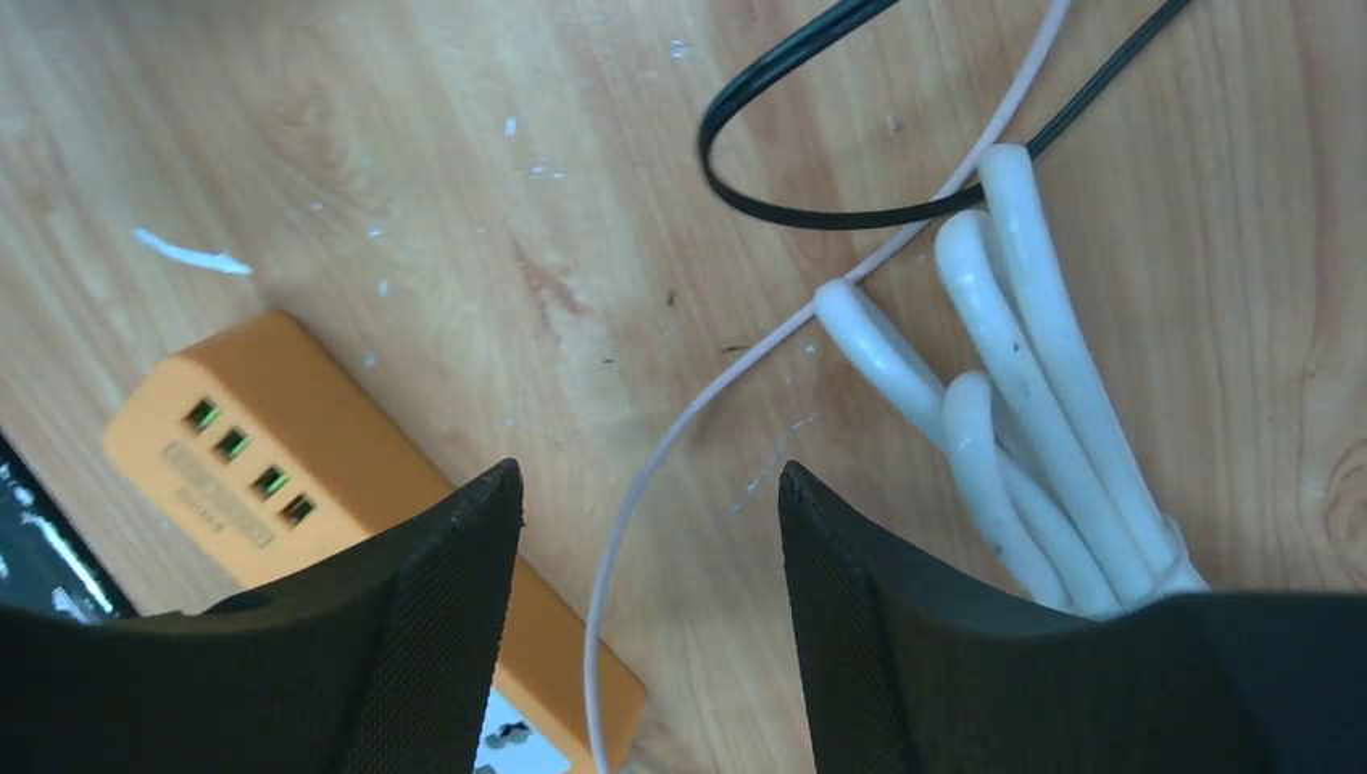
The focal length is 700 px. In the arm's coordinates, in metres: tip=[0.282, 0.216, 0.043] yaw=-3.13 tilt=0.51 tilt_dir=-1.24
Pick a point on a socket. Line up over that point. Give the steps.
Socket: at (253, 442)
Spot straight below the gripper: (671, 424)
Gap right in the image ≈ -0.095 m
Gap up in the image ≈ 0.000 m
Image right, in the arm's axes = (cos(yaw), sin(yaw)) = (cos(-3.13), sin(-3.13)) = (-1.000, -0.012)
Image up, in the arm's axes = (-sin(yaw), cos(yaw)) = (0.012, -1.000)
Move = gap right · image right + gap up · image up = -0.095 · (-1.000, -0.012) + 0.000 · (0.012, -1.000) = (0.095, 0.001) m
Goal = tip + move = (0.282, 0.216) + (0.095, 0.001) = (0.377, 0.217) m
Length of the move = √(0.095² + 0.001²) = 0.095 m
Lined up already (within 0.02 m)? 0.095 ≥ 0.02, so no
